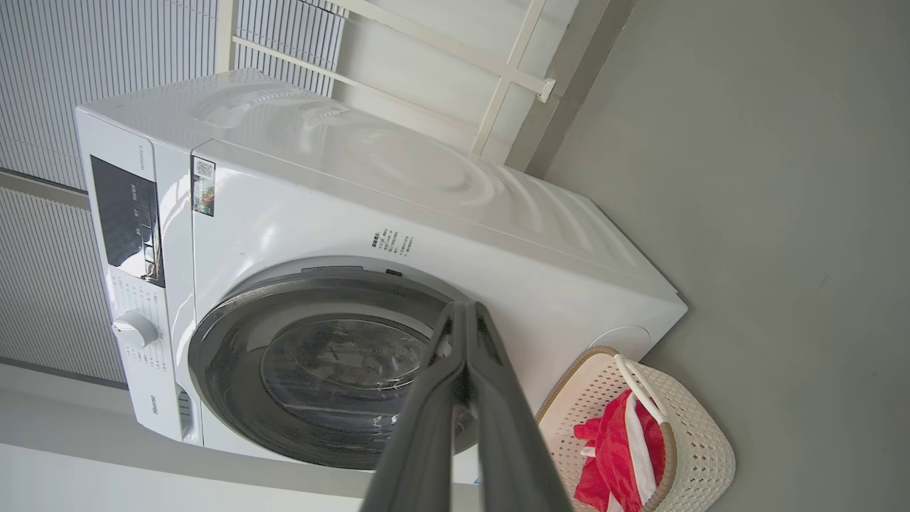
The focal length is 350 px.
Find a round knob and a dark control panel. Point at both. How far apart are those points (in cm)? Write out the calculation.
Round knob: at (134, 329), depth ~ 47.5 cm
Dark control panel: at (129, 220), depth ~ 40.7 cm
Offset in the image plane ~ 15.8 cm
Depth offset = 47.5 - 40.7 = 6.8 cm
Distance = sqrt(offset in the image plane**2 + depth offset**2) = sqrt(15.8**2 + 6.8**2) = 17.2 cm
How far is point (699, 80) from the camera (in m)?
0.62
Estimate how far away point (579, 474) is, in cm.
56.8
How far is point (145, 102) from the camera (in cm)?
40.6
